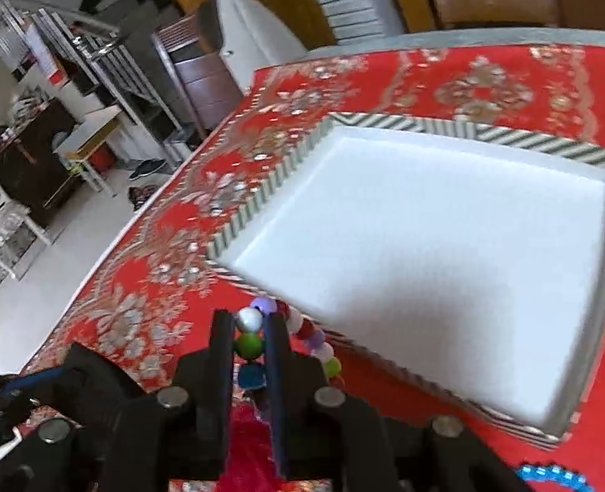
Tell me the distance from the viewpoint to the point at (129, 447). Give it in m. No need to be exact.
0.06

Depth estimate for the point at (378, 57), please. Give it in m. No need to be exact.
0.54

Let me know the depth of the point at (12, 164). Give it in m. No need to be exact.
2.59

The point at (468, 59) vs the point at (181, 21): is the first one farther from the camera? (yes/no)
no

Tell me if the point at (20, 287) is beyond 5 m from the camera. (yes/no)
no

